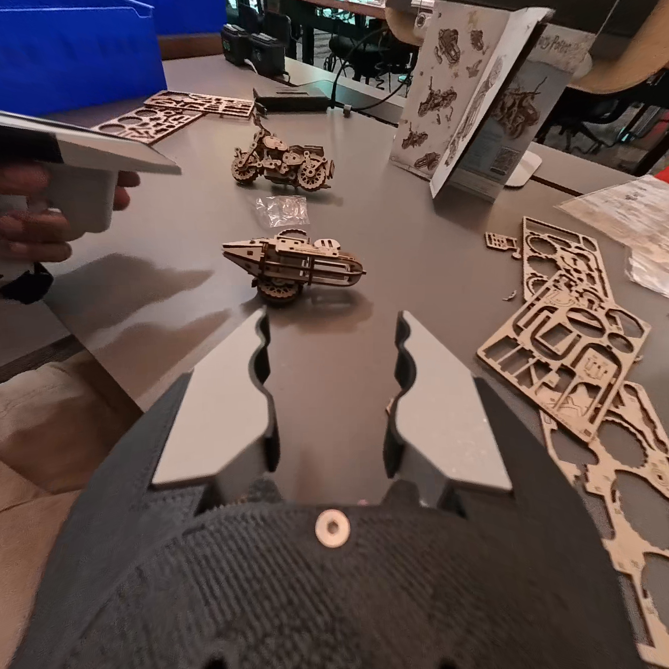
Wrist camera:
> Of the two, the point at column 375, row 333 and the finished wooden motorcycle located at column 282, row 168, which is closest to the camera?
The point at column 375, row 333
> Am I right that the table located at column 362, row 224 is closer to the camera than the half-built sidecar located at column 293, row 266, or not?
No
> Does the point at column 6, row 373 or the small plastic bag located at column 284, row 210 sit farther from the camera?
The point at column 6, row 373
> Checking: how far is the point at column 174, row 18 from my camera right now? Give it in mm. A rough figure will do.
About 644 mm
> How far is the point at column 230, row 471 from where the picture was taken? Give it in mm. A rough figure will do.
About 64 mm
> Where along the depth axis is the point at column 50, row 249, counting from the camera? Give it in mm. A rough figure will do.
About 201 mm
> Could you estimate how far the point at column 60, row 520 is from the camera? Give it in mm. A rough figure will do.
About 189 mm
